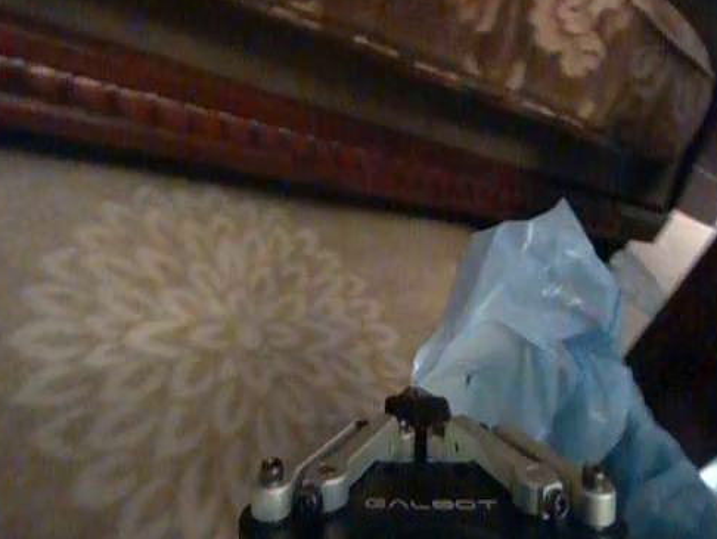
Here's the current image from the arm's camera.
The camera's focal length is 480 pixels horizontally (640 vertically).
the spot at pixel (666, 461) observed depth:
12.4 in.
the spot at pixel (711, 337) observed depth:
23.0 in.
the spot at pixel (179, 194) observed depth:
26.9 in.
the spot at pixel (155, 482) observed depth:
17.4 in.
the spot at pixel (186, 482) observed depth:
17.8 in.
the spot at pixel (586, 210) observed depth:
42.5 in.
